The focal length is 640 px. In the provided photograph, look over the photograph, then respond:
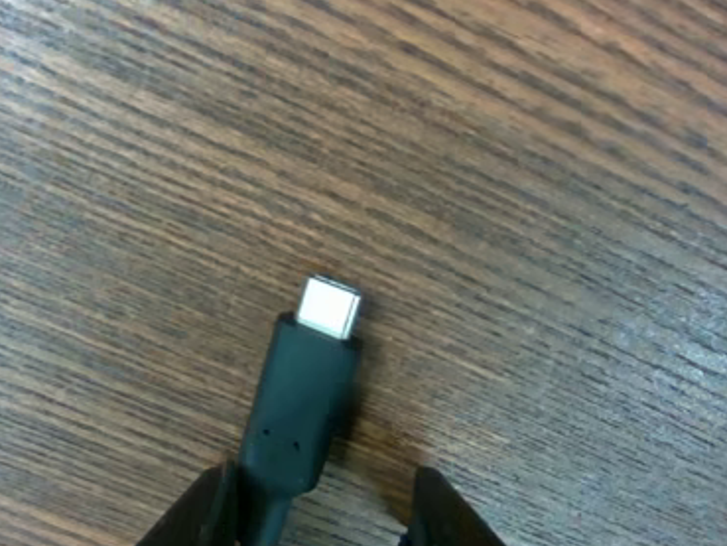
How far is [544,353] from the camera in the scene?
0.315ft

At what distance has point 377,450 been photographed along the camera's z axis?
0.098m

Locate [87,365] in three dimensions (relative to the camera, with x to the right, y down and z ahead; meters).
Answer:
(-0.040, 0.013, 0.091)

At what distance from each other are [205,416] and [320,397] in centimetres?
1.9

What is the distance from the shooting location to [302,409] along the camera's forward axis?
0.291 feet

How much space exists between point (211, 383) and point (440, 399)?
34mm

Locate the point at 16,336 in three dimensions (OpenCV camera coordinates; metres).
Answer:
(-0.050, 0.009, 0.089)

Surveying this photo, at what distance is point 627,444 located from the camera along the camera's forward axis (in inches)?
3.98

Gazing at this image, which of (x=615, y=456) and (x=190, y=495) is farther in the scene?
(x=615, y=456)

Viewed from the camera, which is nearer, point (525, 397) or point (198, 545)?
point (198, 545)

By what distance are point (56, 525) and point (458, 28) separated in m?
0.094

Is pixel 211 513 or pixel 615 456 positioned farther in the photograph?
pixel 615 456

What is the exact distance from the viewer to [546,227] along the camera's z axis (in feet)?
0.300

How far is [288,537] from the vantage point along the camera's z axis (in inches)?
3.94

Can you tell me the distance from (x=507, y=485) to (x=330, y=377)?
0.116ft

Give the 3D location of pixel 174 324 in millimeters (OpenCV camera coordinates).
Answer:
(-27, 7, 90)

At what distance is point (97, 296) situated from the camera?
8.8cm

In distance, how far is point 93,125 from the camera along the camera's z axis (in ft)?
0.271

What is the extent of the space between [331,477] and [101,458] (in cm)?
3.5

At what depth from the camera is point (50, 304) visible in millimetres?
88
